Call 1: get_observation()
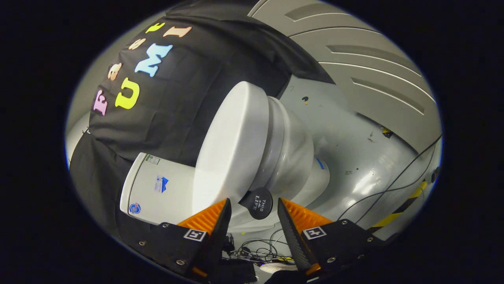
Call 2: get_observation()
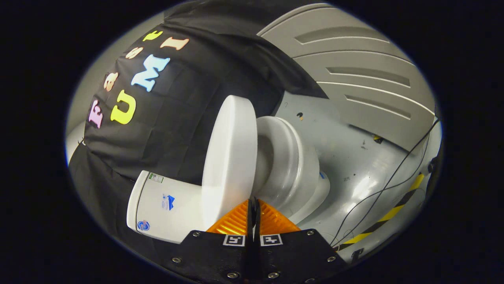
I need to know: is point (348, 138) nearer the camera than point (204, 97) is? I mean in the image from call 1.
yep

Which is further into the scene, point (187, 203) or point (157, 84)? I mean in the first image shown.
Point (157, 84) sits farther back.

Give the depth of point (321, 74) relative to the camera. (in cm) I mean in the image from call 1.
Somewhere near 68.7 cm.

